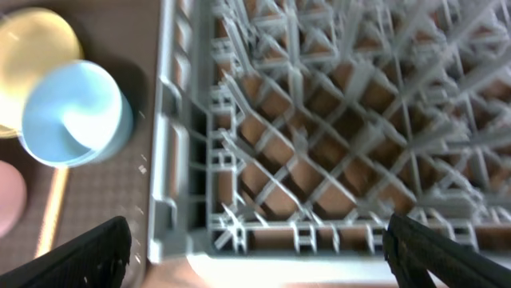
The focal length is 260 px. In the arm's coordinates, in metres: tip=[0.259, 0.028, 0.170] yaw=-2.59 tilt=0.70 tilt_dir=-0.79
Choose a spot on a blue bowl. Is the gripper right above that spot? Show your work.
Blue bowl: pixel (77, 120)
Where the gripper would land: (286, 218)
Offset right in the picture ≈ -0.261 m
Offset up in the picture ≈ 0.117 m
Picture right, in the arm's axes = (cos(yaw), sin(yaw)) = (cos(-2.59), sin(-2.59)) = (-0.852, -0.524)
Picture up, in the arm's axes = (-sin(yaw), cos(yaw)) = (0.524, -0.852)
Move = offset right × picture right + offset up × picture up = -0.261 × (-0.852, -0.524) + 0.117 × (0.524, -0.852) = (0.284, 0.037) m
Target = tip + move = (0.259, 0.028) + (0.284, 0.037) = (0.543, 0.065) m
Length of the move = √(0.284² + 0.037²) = 0.286 m
Lined up (within 0.02 m)? 0.286 ≥ 0.02, so no
